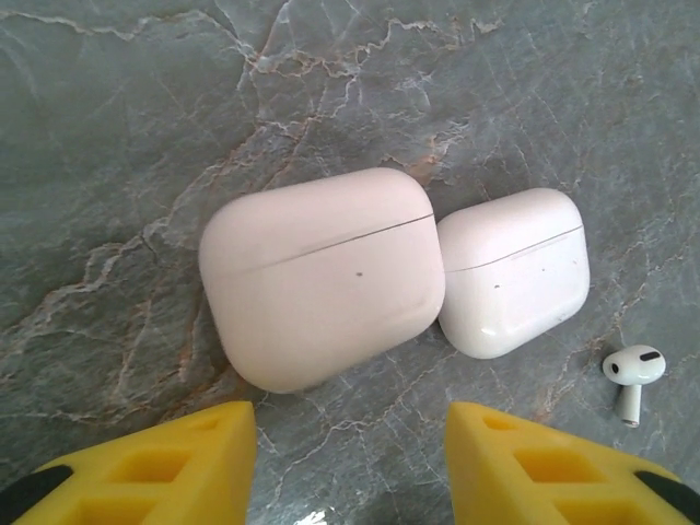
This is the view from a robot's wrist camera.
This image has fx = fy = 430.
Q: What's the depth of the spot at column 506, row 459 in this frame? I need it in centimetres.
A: 6.7 cm.
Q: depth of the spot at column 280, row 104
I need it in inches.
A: 4.3 in.
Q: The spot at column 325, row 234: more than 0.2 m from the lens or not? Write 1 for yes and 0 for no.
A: 0
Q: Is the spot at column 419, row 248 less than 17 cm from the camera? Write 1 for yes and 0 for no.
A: 1
